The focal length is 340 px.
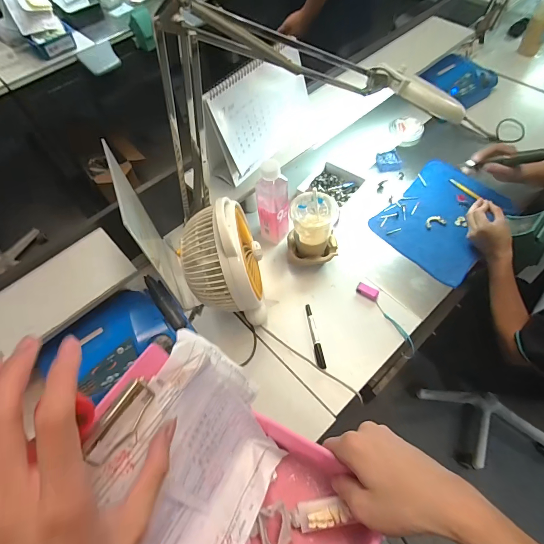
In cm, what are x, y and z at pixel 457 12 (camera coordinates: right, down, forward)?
(67.1, -93.6, 122.2)

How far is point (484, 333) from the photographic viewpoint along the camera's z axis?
91.6cm

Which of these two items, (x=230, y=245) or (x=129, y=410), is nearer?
(x=129, y=410)

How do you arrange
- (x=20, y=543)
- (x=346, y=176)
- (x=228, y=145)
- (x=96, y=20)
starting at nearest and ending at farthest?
(x=20, y=543) → (x=228, y=145) → (x=346, y=176) → (x=96, y=20)

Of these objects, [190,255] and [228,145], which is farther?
[228,145]

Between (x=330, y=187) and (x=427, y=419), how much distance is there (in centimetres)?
102.0

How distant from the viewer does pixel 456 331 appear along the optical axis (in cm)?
99.3

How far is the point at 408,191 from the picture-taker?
906mm

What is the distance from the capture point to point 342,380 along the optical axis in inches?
25.87

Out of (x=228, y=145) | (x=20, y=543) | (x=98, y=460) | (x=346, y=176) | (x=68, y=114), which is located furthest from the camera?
(x=68, y=114)

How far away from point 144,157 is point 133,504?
201.2cm

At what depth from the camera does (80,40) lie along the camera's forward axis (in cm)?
146.1

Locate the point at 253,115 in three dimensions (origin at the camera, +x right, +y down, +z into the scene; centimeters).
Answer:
(-3.9, -32.4, 70.1)

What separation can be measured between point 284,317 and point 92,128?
1.78m

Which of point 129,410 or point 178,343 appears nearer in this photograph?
point 129,410

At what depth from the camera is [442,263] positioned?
30.17 inches

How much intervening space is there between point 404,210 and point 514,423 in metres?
1.05

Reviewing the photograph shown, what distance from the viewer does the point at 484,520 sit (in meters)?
0.26

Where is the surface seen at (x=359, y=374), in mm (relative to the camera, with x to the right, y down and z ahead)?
(174, 204, 671)

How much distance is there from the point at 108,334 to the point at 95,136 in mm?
1710

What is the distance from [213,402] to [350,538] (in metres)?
0.20

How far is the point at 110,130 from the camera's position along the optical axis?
188.5 centimetres

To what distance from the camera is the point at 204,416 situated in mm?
328
